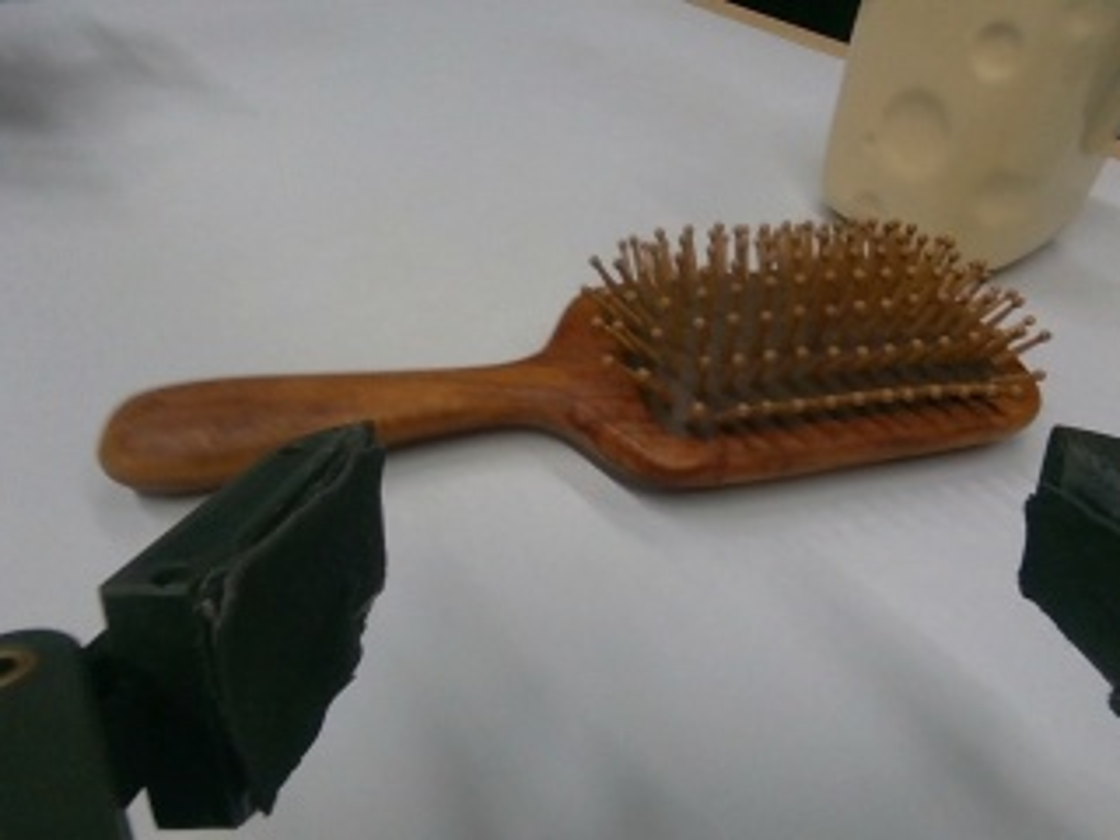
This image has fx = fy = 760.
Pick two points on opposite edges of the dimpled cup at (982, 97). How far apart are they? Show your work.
True size ≈ 9.8 cm
Edges: (850, 51), (1111, 142)
Apparent size = √((1111 - 850)² + (142 - 51)²) = 276 px
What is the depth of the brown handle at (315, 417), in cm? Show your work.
True size ≈ 10.5 cm
Edges: (99, 453), (551, 378)
Apparent size = √((551 - 99)² + (453 - 378)²) = 458 px
Distance = focal length × true size / apparent size = 760 × 10.5 / 458 = 17.4 cm
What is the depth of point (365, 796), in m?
0.134
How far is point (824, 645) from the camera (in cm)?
16.3
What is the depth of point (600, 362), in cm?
20.2
